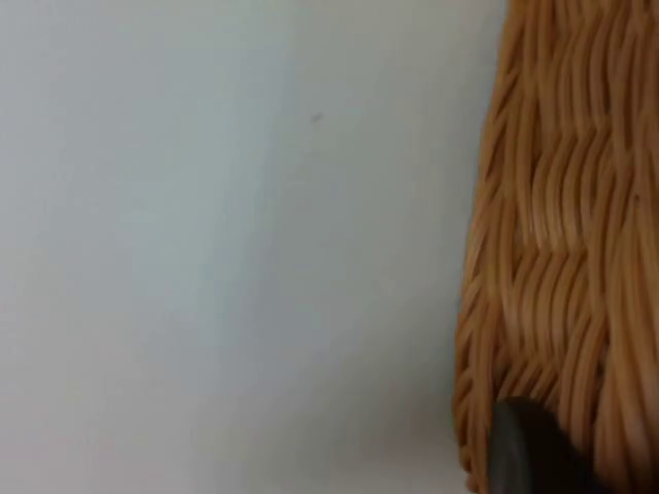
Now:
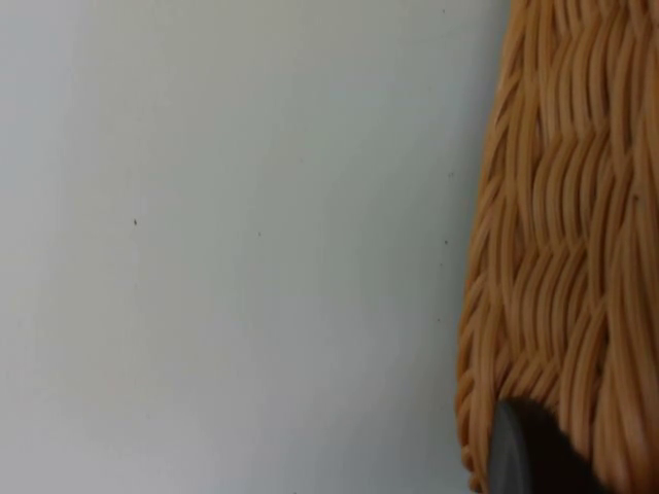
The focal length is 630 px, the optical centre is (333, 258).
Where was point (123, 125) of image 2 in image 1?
out of view
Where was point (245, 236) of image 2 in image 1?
out of view
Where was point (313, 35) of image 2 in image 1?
out of view
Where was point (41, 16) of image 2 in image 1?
out of view
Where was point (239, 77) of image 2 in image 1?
out of view
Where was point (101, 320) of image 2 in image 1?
out of view
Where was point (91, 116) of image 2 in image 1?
out of view
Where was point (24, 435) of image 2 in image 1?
out of view
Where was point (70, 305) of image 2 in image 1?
out of view
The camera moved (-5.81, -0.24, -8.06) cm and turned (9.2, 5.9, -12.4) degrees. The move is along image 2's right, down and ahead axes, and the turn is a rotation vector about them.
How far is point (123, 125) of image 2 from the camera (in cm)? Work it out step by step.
Same point in image 1: out of view, so can't triangulate
Estimated depth ≈ 16.9 cm
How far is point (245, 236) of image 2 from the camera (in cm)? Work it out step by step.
Same point in image 1: out of view, so can't triangulate
Estimated depth ≈ 19.0 cm
